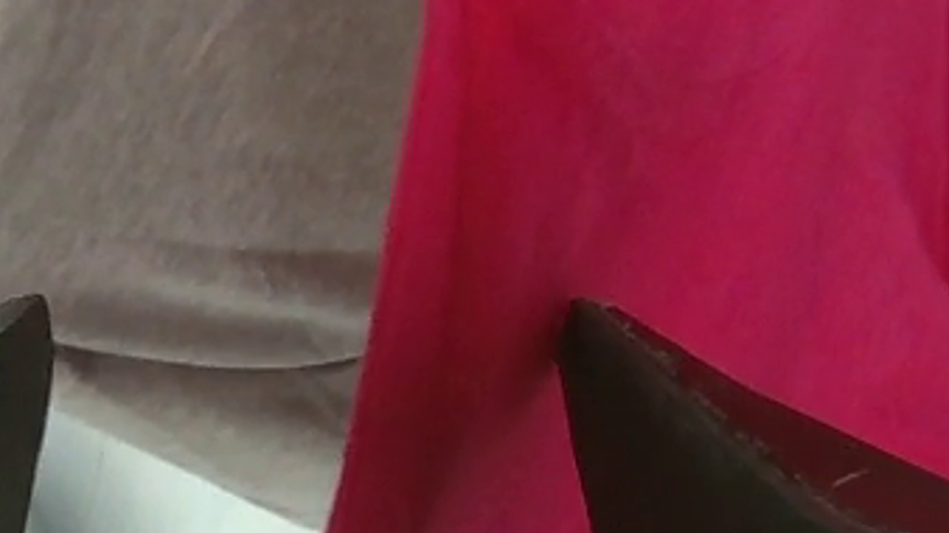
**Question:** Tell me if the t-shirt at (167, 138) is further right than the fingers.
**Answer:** no

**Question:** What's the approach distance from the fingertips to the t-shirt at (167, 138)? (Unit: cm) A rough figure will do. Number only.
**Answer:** 9

